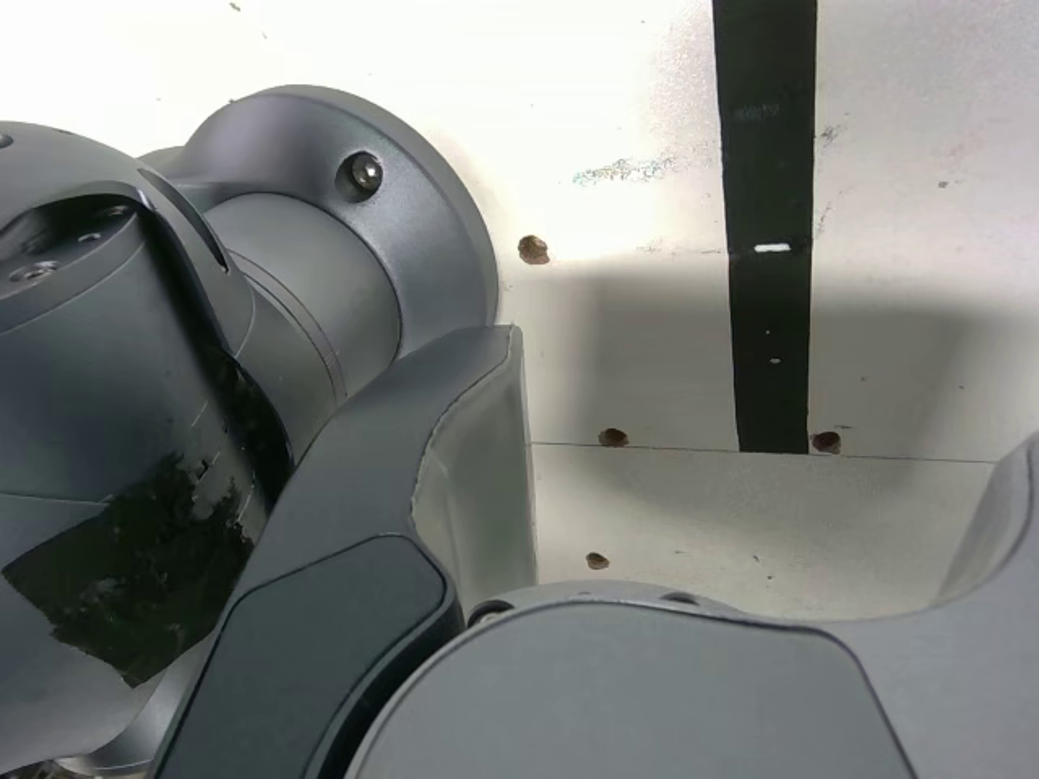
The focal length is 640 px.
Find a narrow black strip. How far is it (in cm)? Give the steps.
Position in the image: (767, 228)
Edges: (726, 227), (812, 227)
Size in pixels = 812 - 726 = 86 px
Actual size ≈ 2.0 cm
Depth = focal length * actual size / size in pixels = 640 * 2.0 / 86 = 14.9 cm
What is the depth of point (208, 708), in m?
0.06
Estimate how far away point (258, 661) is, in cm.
6.4
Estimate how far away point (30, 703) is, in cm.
10.0
